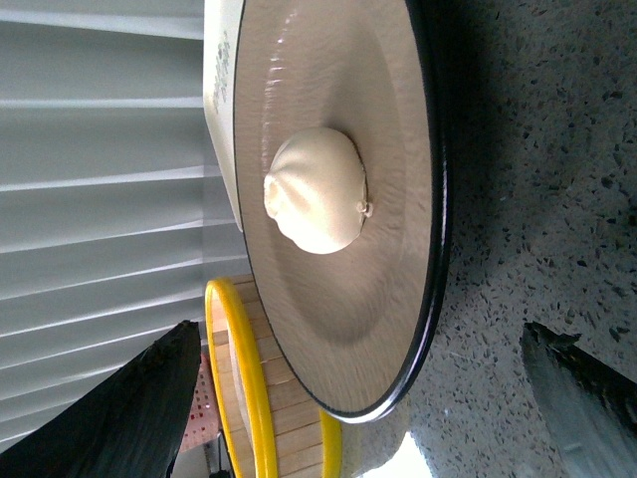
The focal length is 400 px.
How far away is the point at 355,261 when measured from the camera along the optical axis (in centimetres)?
19.3

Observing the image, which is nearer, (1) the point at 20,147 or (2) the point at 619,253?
(2) the point at 619,253

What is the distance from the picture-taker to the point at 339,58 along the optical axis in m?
0.183

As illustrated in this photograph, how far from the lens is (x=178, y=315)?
1150mm

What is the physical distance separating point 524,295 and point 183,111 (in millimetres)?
731

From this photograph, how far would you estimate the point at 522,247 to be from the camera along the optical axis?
132 mm

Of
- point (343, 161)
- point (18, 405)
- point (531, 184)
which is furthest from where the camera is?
point (18, 405)

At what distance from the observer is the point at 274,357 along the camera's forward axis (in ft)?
0.977

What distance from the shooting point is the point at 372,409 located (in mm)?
140

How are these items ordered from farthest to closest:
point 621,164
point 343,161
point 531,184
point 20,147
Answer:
point 20,147 > point 343,161 > point 531,184 > point 621,164

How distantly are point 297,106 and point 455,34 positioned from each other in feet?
0.350

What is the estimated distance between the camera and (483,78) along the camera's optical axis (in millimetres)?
137

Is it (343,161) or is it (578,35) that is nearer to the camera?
(578,35)

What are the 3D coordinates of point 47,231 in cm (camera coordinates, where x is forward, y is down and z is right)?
(74.2, -2.3, -51.4)

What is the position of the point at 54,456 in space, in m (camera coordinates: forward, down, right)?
(0.057, 0.031, -0.038)

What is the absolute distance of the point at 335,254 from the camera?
214 millimetres

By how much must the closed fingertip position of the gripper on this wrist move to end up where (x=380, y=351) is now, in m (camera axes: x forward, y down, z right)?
(0.044, 0.017, 0.015)

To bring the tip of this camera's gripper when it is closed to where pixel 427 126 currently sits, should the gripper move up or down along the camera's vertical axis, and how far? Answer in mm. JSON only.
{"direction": "up", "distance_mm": 51}

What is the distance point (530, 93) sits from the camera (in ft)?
0.398

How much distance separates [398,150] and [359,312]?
7.8 centimetres

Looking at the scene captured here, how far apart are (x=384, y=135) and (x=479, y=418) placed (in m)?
0.123

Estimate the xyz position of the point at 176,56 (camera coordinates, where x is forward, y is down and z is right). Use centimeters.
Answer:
(62.6, -29.8, -22.7)

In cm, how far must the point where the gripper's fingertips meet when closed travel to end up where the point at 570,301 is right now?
7.1

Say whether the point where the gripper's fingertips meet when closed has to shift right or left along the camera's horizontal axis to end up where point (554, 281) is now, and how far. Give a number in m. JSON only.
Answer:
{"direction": "right", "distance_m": 0.066}

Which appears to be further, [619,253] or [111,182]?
[111,182]

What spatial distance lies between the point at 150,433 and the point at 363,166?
0.135 metres
